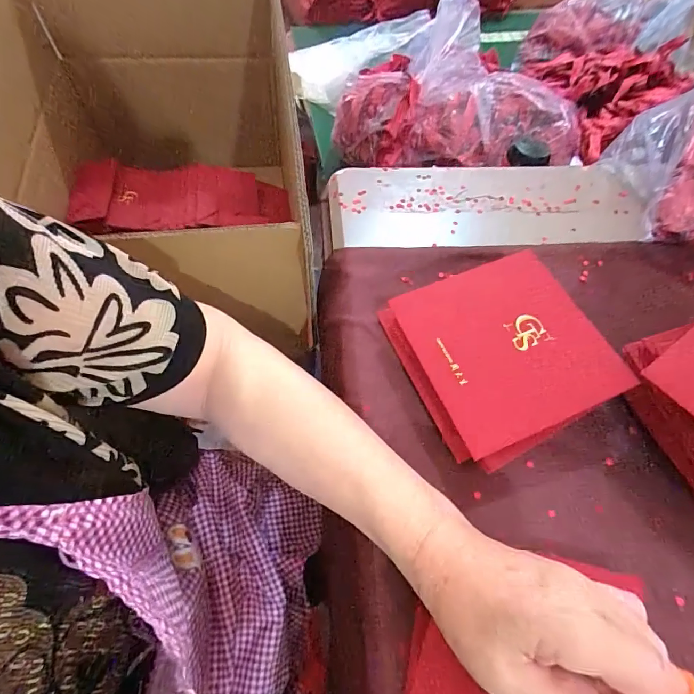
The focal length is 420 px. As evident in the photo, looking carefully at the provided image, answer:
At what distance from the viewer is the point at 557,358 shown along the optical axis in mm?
316

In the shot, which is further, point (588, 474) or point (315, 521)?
point (315, 521)

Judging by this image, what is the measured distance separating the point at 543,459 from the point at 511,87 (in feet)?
2.07

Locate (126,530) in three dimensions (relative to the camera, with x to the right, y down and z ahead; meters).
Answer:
(-0.135, 0.113, 0.256)

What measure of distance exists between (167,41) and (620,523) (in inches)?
47.41

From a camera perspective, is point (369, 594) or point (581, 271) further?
point (369, 594)

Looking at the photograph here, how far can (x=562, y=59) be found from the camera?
2.889 ft

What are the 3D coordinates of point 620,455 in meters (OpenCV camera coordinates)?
(0.211, 0.084, 0.321)

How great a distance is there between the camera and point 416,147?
72.1cm

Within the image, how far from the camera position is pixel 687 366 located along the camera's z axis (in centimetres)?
28.6

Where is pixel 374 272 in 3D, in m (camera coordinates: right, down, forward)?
(0.027, -0.071, 0.396)

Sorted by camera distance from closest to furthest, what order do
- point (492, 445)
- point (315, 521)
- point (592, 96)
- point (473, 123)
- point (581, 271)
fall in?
point (492, 445) < point (581, 271) < point (315, 521) < point (473, 123) < point (592, 96)

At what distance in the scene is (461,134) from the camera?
0.65m

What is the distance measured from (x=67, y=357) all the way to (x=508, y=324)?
295 millimetres

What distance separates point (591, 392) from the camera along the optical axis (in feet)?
0.99

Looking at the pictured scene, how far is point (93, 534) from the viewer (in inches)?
8.76

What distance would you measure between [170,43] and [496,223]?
93.6 centimetres

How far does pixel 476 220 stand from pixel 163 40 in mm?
940

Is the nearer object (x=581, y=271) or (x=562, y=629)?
(x=562, y=629)

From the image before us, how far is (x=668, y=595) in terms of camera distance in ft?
0.92

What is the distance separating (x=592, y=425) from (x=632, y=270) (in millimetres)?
183

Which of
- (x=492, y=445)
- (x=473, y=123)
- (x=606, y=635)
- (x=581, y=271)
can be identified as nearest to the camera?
(x=606, y=635)

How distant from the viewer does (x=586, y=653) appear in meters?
0.18
